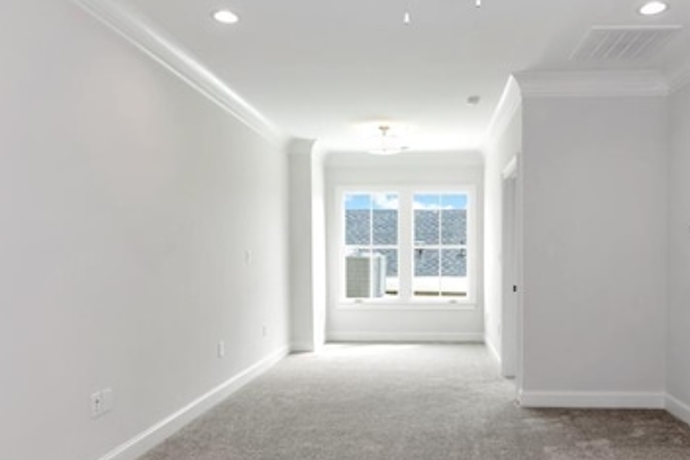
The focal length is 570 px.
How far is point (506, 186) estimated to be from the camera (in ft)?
18.4

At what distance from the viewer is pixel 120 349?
10.6 ft

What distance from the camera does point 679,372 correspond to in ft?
12.7

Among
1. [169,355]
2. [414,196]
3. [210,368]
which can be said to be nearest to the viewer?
[169,355]

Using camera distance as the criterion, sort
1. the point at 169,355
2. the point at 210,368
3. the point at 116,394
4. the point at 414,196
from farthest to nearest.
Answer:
1. the point at 414,196
2. the point at 210,368
3. the point at 169,355
4. the point at 116,394

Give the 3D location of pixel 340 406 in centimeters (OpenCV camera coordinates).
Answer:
(-3, 143, 447)

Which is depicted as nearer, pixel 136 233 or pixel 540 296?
pixel 136 233

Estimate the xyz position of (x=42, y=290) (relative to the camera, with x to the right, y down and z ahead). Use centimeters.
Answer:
(-134, 28, 264)

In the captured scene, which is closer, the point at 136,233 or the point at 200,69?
the point at 136,233

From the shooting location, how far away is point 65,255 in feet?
9.21

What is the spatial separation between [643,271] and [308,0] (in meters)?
3.08

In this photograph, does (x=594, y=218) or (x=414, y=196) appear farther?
(x=414, y=196)

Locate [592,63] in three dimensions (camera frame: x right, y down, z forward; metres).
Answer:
(1.78, -1.18, 4.04)

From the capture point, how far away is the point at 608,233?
13.9 ft

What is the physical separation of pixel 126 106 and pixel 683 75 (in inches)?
144

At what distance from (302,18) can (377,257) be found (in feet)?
16.6

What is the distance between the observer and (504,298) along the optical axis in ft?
17.9

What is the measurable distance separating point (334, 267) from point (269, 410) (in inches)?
151

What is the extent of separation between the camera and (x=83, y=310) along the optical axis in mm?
2920

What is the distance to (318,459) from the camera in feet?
10.7

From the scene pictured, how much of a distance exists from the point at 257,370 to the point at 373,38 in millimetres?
3489

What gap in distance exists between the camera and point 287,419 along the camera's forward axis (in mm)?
4127

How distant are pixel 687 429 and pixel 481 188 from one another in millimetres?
4709
